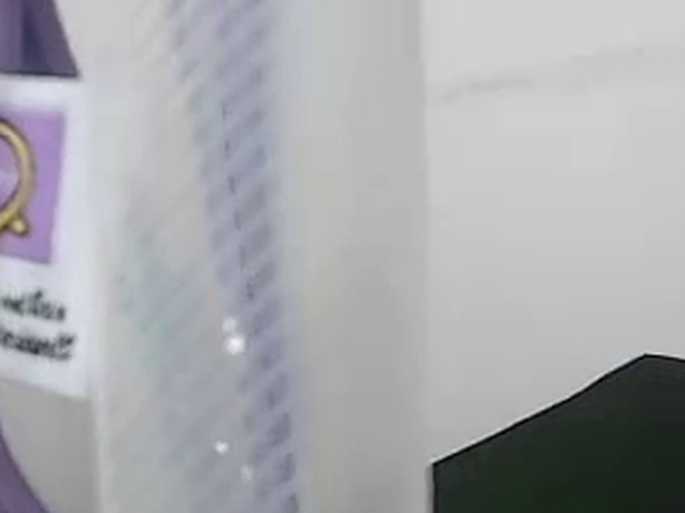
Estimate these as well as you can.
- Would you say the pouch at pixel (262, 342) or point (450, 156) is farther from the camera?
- point (450, 156)
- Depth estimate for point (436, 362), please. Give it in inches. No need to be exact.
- 37in
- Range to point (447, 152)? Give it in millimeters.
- 881mm
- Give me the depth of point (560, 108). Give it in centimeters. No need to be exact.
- 79cm
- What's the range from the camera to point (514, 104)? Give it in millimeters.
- 820mm
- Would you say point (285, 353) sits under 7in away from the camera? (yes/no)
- yes
